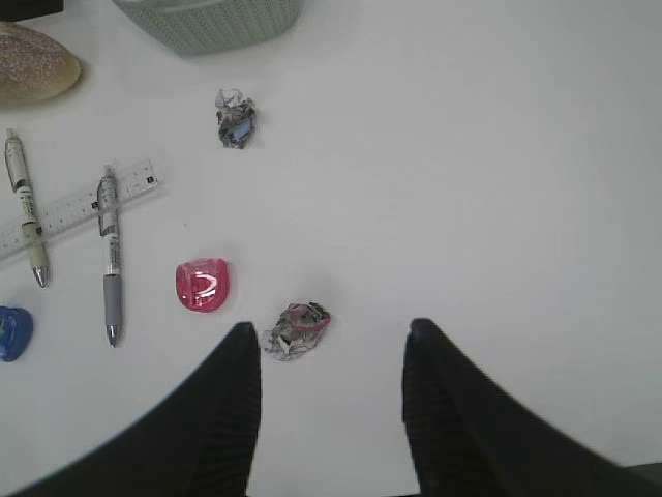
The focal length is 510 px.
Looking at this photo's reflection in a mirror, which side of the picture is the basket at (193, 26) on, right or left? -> Right
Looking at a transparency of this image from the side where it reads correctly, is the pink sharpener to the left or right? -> Left
